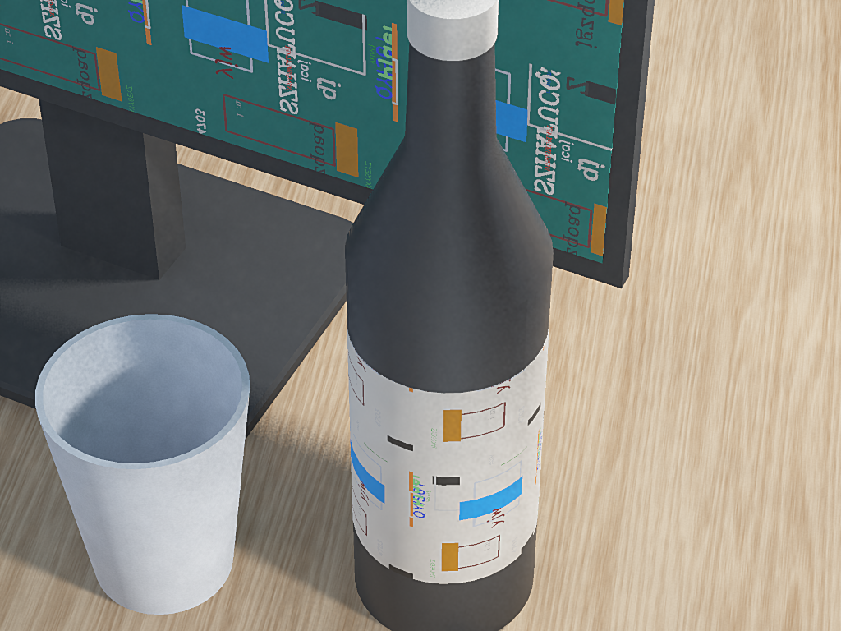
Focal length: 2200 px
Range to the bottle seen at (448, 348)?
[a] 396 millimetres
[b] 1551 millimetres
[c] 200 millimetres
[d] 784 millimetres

d

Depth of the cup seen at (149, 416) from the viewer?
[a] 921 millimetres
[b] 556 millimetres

a

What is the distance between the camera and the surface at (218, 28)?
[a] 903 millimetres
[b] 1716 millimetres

a

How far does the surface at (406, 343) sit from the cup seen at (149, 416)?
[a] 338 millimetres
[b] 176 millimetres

b

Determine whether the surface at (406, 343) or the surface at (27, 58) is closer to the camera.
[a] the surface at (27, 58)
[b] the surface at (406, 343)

b

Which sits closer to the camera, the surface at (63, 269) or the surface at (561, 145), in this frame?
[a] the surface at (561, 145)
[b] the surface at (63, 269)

a

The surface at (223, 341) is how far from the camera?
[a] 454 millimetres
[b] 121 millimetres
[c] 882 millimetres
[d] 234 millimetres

c

